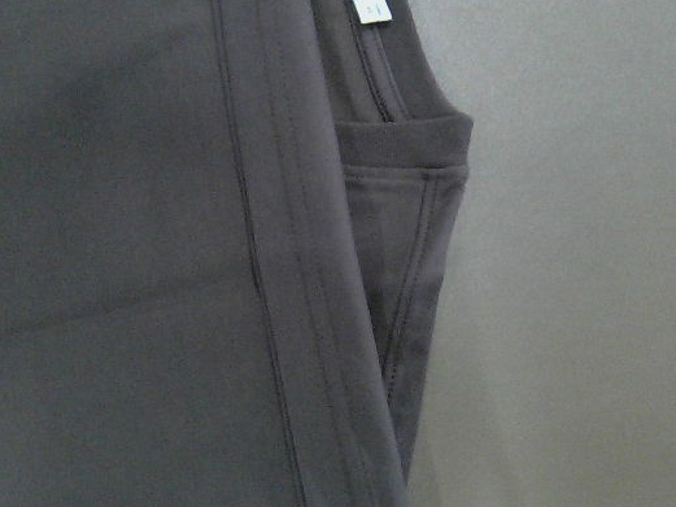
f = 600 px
The depth at the point at (448,362) is 209 millimetres.
Measured from the camera, the point at (488,494) is 202 millimetres away.
The distance between the camera and the point at (558,274) comes out to 216 millimetres.
The vector from the point at (628,383) to the point at (222,92) has a length of 179 millimetres.
Judging by eye, the point at (628,383) is 211 millimetres from the camera.
